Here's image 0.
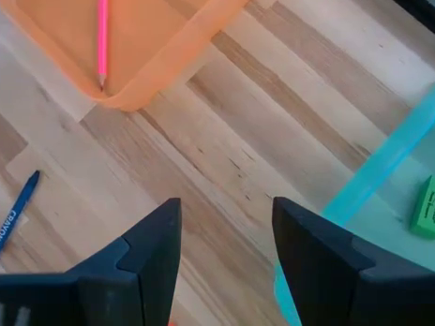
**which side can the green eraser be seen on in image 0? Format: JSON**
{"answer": "right"}

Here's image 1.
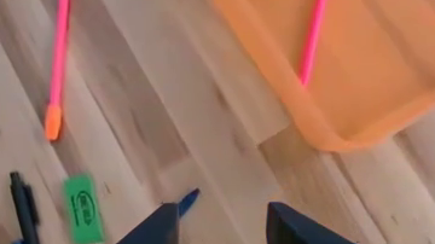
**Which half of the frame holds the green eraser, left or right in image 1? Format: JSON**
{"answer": "left"}

